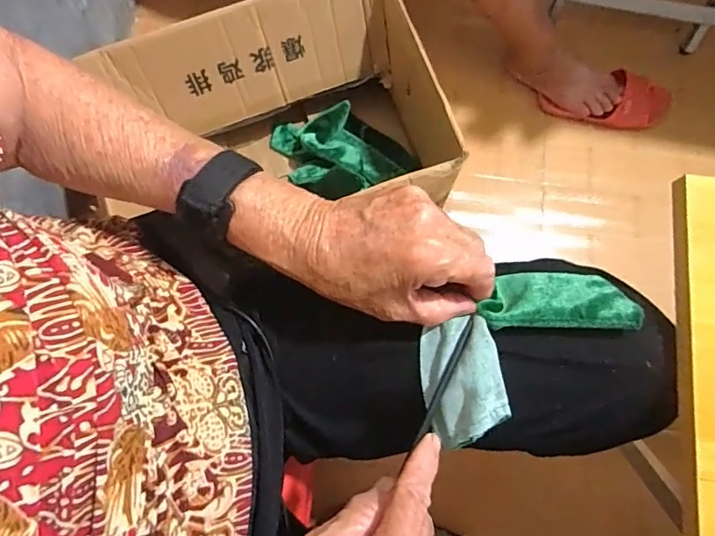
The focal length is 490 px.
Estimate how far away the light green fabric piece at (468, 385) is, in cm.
31.4
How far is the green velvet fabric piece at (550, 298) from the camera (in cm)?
32.4
